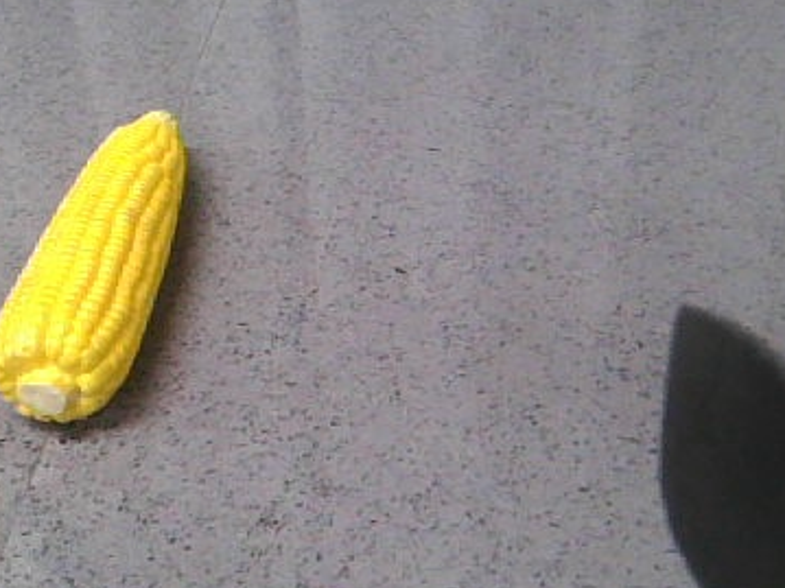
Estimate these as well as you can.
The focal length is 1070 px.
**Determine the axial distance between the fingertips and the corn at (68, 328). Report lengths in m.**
0.225 metres

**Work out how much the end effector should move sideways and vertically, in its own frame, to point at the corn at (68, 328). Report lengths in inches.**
3.5 inches left, then 4.7 inches down

